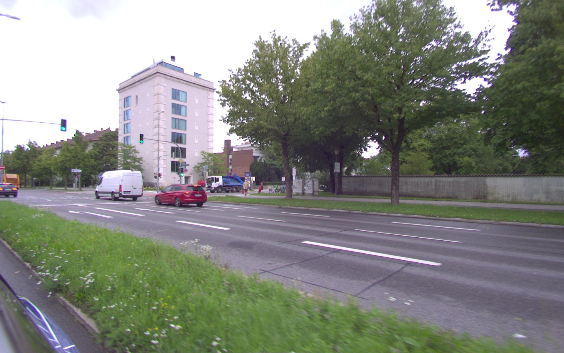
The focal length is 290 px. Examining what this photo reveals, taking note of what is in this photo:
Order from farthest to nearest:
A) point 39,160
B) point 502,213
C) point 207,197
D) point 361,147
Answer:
point 39,160 → point 361,147 → point 207,197 → point 502,213

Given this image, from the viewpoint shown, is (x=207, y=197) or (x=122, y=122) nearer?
(x=207, y=197)

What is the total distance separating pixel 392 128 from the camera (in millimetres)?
17852

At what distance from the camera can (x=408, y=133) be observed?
1700 centimetres

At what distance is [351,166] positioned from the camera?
4079cm

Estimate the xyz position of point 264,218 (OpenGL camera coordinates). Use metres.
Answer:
(-0.55, -1.81, -12.61)

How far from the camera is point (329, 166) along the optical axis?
39.9 m

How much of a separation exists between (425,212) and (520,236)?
5.52 metres

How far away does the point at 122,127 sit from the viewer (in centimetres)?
6552

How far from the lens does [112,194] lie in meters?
25.4

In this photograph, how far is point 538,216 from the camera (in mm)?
12127

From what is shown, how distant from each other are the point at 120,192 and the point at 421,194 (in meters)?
26.2

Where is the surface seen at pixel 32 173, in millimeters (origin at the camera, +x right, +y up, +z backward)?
(-62014, 593, -74099)

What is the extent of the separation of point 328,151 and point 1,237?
85.8ft

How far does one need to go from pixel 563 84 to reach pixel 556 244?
6820mm

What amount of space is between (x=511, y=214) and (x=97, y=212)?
1970 cm

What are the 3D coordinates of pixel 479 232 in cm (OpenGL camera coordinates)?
(639, -176, -927)

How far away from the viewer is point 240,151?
78977 millimetres

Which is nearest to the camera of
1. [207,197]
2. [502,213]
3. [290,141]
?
[502,213]

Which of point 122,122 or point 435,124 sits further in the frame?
point 122,122

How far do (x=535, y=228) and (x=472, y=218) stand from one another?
6.79 feet

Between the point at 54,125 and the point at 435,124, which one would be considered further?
the point at 54,125

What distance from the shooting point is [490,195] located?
916 inches
